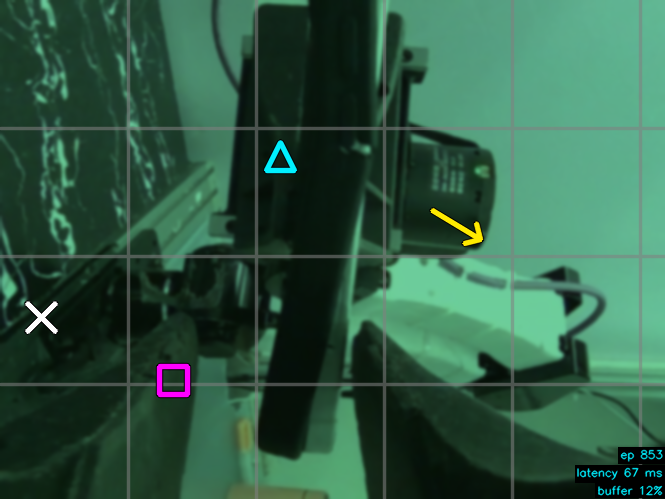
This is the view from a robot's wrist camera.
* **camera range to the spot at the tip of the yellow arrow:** 347 mm
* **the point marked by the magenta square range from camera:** 102 mm
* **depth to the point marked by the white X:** 453 mm
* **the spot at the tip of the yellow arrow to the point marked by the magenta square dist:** 268 mm
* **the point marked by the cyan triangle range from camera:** 201 mm
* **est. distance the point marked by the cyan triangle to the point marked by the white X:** 331 mm
